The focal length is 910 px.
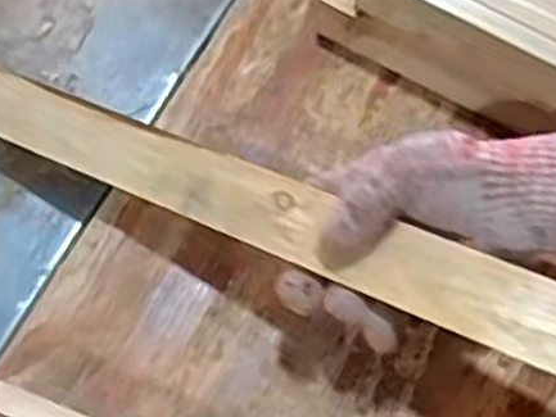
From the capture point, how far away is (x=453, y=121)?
1.904 ft

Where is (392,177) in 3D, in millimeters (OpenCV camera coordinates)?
(55, -15, 439)

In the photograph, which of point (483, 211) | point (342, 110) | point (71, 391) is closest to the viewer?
point (483, 211)

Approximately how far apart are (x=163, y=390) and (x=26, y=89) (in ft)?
0.643

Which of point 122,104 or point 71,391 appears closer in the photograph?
point 71,391

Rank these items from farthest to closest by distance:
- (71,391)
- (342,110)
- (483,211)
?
1. (342,110)
2. (71,391)
3. (483,211)

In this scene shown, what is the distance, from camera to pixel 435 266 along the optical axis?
1.455 ft

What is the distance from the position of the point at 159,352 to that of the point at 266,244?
103 millimetres

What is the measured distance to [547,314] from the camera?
42.3 cm

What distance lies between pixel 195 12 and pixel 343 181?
0.699 ft

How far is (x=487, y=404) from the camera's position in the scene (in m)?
0.529

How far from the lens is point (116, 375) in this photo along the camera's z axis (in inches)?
20.43

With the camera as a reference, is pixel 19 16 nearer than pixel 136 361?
No

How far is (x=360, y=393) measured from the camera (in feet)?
1.703

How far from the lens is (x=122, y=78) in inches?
23.79

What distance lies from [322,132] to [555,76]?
14.2cm

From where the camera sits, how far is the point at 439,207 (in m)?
0.444

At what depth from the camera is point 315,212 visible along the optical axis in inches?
18.53

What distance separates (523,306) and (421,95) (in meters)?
0.195

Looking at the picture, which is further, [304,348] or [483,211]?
[304,348]

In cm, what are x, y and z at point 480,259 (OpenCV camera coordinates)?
(9.7, 2.5, 43.8)

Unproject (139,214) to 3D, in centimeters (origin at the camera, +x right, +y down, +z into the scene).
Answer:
(-8.3, 0.4, 54.6)

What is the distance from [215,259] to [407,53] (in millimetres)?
174
